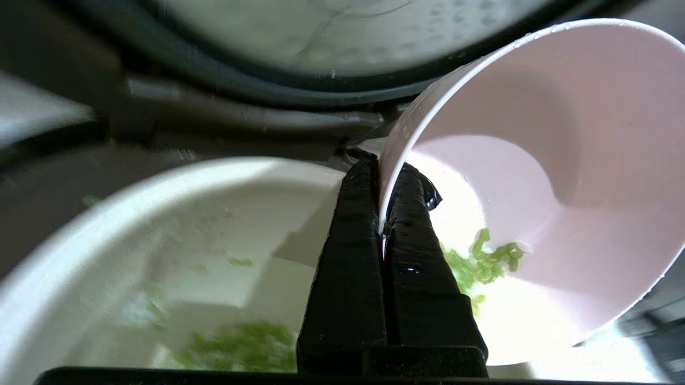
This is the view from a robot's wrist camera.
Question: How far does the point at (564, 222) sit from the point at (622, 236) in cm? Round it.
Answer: 2 cm

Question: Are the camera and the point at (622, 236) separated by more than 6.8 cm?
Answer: yes

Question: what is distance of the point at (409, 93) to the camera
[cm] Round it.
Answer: 20 cm

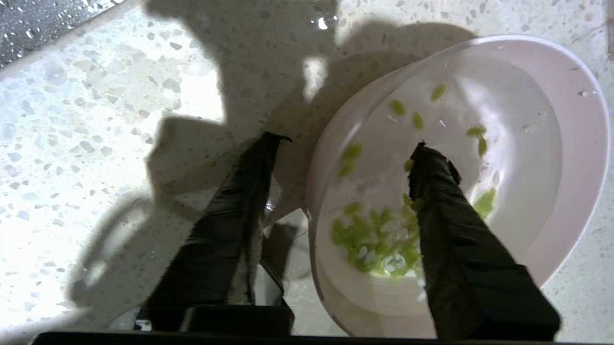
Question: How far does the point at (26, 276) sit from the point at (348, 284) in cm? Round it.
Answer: 14 cm

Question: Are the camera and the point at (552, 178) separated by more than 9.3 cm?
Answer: yes

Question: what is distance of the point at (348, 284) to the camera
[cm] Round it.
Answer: 16 cm

